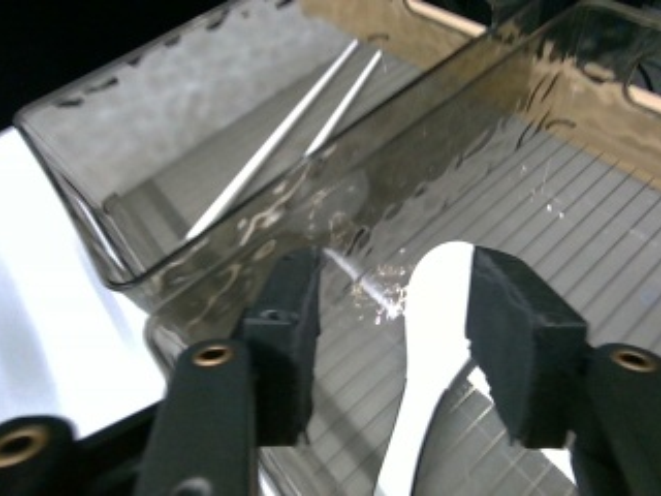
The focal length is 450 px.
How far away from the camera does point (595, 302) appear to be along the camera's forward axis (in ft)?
0.679

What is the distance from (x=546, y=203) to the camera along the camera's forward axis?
9.62 inches

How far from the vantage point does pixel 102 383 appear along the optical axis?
239 millimetres

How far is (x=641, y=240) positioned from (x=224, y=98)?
0.901ft

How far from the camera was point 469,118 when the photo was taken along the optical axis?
22.5cm

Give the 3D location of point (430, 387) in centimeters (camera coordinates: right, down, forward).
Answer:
(4.3, 5.9, 18.8)

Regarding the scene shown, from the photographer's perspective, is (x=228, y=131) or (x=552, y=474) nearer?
(x=552, y=474)

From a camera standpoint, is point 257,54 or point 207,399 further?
point 257,54

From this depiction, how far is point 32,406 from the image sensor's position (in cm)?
24.1

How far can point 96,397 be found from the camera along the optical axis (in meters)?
0.236

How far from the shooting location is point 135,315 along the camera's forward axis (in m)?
0.260

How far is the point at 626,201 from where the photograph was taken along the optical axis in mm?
235

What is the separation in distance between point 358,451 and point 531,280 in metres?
0.140

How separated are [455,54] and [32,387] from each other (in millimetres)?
279

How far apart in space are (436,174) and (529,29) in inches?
3.64

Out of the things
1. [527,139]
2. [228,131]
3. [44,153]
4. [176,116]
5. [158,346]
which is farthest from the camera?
[228,131]

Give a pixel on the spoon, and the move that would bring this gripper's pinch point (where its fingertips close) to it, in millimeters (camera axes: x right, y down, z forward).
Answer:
(434, 333), offset (33, 32, 88)

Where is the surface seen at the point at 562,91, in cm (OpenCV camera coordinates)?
(13.7, -9.2, 25.7)
